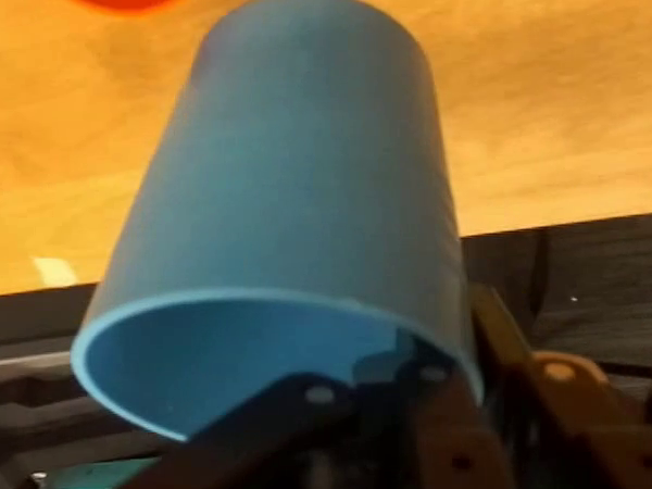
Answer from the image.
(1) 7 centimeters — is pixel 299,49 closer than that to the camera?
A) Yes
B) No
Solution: B)
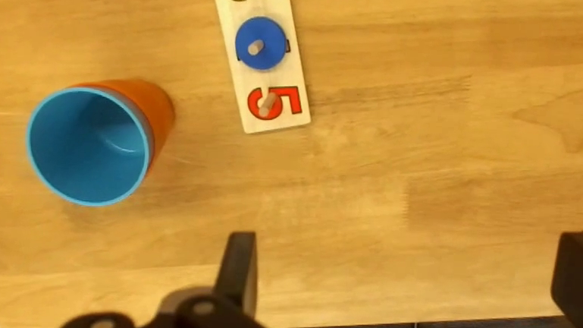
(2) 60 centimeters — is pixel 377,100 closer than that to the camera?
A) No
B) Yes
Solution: B)
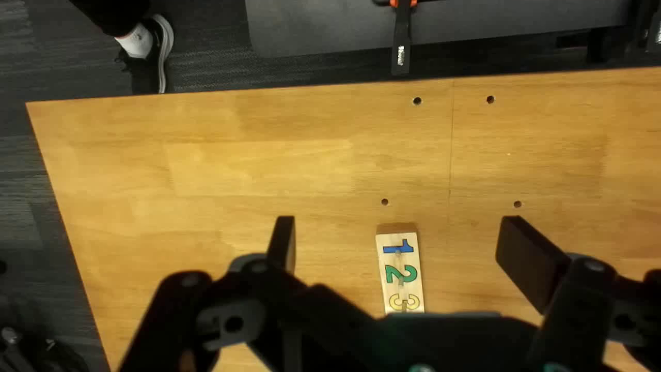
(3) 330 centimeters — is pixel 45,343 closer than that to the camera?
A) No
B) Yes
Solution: B)
